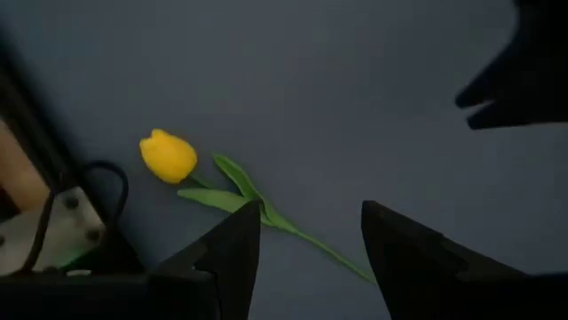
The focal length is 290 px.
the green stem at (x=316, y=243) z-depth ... 0.301 m.
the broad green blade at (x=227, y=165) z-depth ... 0.274 m.
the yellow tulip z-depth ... 0.235 m.
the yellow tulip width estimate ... 0.043 m.
